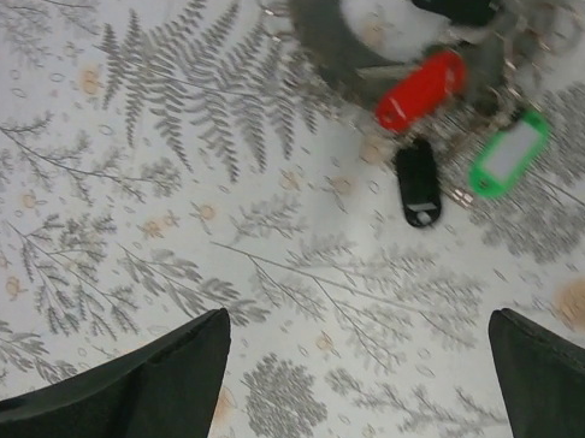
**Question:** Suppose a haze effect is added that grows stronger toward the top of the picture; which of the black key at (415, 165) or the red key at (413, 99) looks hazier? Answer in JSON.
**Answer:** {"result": "the red key"}

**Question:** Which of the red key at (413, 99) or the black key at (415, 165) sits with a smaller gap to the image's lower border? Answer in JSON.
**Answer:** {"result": "the black key"}

